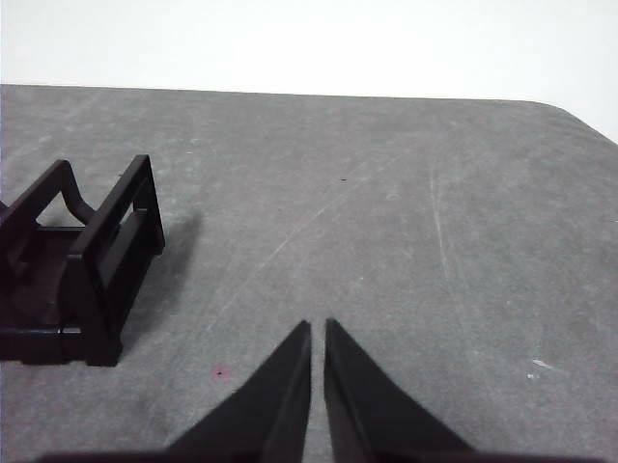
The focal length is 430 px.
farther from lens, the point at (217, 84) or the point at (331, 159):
The point at (217, 84)
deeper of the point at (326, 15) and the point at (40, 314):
The point at (326, 15)
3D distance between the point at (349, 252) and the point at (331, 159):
17.4 cm
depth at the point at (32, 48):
64.2 cm
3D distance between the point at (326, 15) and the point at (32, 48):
43.7 cm
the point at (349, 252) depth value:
35.0 cm
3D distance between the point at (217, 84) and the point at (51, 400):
55.3 cm
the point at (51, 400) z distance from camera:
22.8 cm
